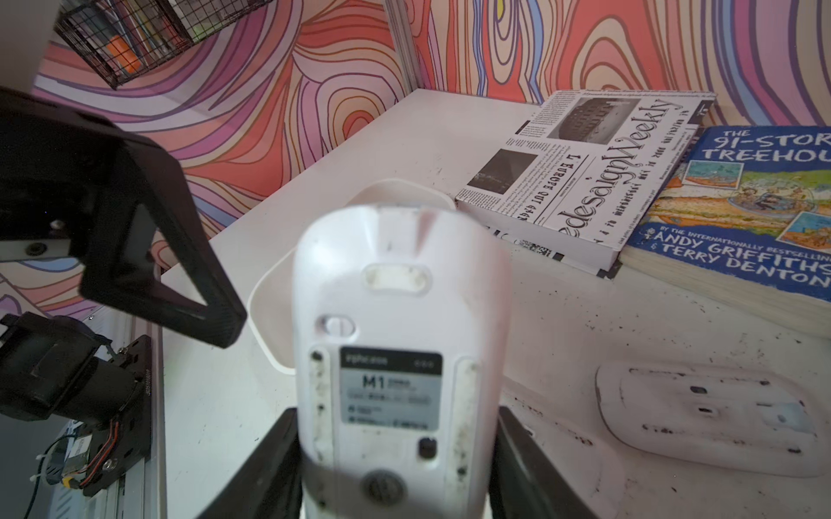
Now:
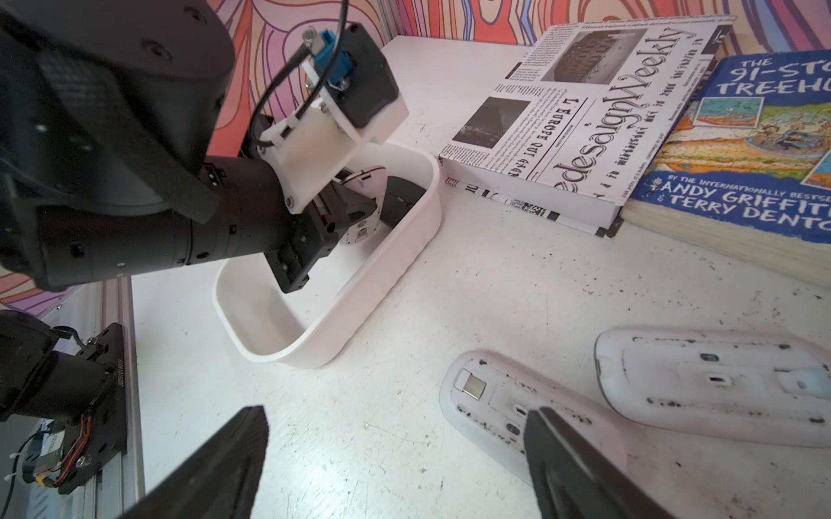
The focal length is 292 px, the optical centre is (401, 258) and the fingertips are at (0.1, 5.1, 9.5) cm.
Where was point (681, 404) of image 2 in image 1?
[673, 431]
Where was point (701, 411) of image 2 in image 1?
[691, 439]
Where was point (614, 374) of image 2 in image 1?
[613, 402]
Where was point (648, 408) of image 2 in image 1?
[644, 434]
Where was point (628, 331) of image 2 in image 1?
[625, 363]
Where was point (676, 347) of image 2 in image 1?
[668, 380]
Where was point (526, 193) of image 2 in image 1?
[533, 236]
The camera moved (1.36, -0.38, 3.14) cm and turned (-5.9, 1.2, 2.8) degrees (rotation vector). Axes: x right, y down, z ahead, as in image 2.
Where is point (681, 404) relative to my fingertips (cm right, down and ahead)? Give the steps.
Match in image 1: (673, 431)
Lens distortion: small, but non-square pixels can throw off triangulation
Estimated depth ~ 16.7 cm
Right of the camera ~ 16.1 cm
Down from the camera ~ 7.8 cm
Offset = (right, down, depth) - fingertips = (16.1, 7.8, 16.7) - (0.1, 5.1, 9.5) = (16.0, 2.7, 7.2) cm
Is that point where the fingertips would close? no
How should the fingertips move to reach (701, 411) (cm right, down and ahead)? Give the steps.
Match in image 1: (691, 439)
Lens distortion: small
Corrected for the turn = (691, 439) rotated by (5.9, -1.2, -2.8) degrees = (672, 384)
Shift in x = 672 - 701 = -29 px
Pixels from centre = 672 - 401 = 271 px
Depth = (focal length * move right - pixels from centre * move ahead) / shift = (292 * 1.36 - 271 * 3.14) / (-29) = (397.12 - 850.94) / (-29) = -453.82 / (-29) = 15.6 cm
Right of the camera ~ 16.1 cm
Down from the camera ~ 7.7 cm
Offset = (right, down, depth) - fingertips = (16.1, 7.7, 15.6) - (0.1, 5.1, 9.5) = (16.0, 2.6, 6.1) cm
Is that point where the fingertips would close? no
